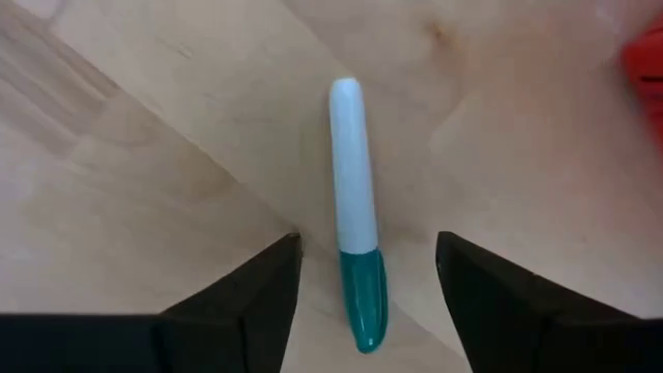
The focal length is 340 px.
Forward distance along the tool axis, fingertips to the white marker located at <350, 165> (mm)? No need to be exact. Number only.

6

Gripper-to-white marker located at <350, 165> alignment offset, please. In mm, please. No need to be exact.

left: 5, up: 25

